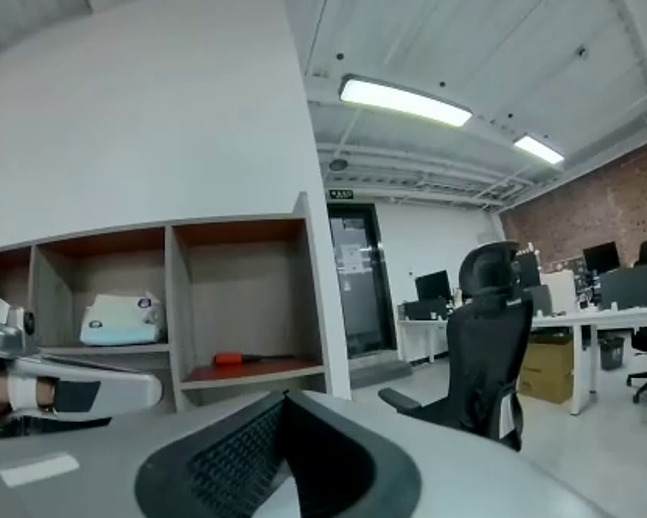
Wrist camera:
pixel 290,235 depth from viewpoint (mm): 510
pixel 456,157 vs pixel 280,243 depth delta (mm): 2528
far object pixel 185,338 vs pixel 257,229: pixel 257,229
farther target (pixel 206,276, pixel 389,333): pixel 389,333
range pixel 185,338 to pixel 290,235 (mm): 300
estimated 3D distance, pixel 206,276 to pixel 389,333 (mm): 3450
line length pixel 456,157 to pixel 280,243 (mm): 3507
